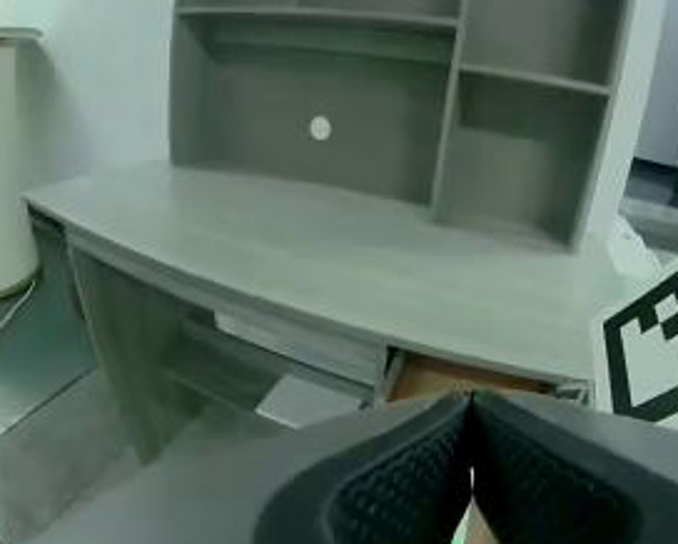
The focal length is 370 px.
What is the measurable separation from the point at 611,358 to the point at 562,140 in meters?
0.61

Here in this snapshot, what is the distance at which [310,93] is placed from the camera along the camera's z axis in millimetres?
757

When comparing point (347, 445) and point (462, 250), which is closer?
point (347, 445)

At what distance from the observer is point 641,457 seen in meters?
0.06

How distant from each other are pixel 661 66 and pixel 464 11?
3.71 metres

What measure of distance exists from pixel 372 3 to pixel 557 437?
30.33 inches

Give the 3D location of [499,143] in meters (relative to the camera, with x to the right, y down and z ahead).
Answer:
(0.292, -0.239, 0.624)

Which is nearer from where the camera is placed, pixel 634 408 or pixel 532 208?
pixel 634 408

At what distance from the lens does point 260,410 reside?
0.84m

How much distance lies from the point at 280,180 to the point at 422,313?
20.51 inches

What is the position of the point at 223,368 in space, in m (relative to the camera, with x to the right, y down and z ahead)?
(-0.288, 0.235, 0.959)

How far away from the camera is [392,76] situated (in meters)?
0.67

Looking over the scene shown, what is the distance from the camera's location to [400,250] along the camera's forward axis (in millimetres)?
538

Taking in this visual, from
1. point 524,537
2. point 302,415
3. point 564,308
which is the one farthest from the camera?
point 302,415

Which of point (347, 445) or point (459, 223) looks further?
point (459, 223)

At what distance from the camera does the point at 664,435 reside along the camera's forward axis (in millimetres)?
62

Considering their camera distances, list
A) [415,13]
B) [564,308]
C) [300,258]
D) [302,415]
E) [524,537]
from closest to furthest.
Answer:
[524,537] → [564,308] → [300,258] → [415,13] → [302,415]

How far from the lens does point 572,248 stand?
0.54 meters

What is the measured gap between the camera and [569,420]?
8.1 centimetres

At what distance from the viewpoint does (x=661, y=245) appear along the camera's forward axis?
87.72 inches

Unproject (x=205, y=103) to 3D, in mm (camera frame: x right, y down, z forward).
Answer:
(-330, -381, 854)

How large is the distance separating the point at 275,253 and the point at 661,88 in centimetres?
402.6

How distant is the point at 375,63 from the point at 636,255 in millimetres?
973
